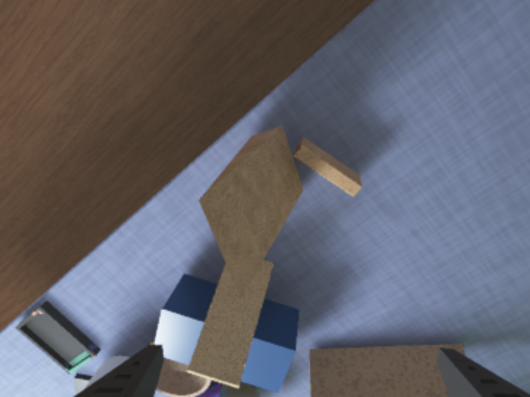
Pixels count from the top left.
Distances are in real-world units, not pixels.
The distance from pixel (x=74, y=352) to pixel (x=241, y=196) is 0.369 m.
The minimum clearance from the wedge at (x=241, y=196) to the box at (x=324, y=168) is 0.006 m.
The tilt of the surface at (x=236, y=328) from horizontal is 56 degrees.
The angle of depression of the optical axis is 68 degrees.
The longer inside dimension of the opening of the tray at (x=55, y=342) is 0.079 m.
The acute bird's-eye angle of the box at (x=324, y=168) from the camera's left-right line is 32 degrees.
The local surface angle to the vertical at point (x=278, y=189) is 10 degrees.
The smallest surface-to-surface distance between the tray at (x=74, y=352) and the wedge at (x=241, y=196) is 0.296 m.
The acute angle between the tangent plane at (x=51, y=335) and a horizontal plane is 0 degrees.
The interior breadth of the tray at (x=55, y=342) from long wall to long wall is 0.045 m.
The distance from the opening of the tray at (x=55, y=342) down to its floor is 0.008 m.
